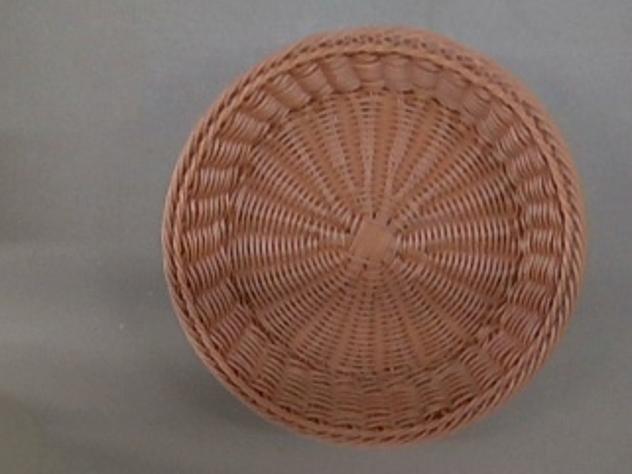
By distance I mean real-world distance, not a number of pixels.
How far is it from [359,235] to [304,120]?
0.302ft

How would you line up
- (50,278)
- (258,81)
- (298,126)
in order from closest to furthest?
(258,81) < (298,126) < (50,278)

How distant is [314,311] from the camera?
1.915ft

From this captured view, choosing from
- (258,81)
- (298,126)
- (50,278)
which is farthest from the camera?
(50,278)

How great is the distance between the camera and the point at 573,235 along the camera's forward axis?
513 millimetres

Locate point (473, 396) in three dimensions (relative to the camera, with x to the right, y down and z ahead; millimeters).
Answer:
(115, 117, 546)

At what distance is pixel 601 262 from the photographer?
0.57 metres

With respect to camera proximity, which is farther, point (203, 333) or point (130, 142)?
point (130, 142)

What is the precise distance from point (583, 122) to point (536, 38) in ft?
0.23

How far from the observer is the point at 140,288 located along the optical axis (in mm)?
603

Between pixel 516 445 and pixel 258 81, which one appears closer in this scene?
pixel 258 81

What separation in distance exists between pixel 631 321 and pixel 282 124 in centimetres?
30.5

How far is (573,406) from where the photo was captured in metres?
0.59

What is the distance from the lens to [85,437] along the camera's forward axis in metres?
0.62

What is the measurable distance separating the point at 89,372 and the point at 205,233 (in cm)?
16.2

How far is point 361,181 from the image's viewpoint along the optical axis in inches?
22.35

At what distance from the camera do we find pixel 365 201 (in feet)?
1.87

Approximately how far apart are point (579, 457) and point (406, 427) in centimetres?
16.0

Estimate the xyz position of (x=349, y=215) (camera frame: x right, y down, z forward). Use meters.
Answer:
(0.025, -0.015, 0.572)

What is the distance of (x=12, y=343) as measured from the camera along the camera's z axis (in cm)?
61.7

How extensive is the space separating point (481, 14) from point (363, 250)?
0.617 ft

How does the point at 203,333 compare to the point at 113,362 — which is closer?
the point at 203,333

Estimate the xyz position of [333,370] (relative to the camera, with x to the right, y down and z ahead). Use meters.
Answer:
(0.014, 0.104, 0.586)
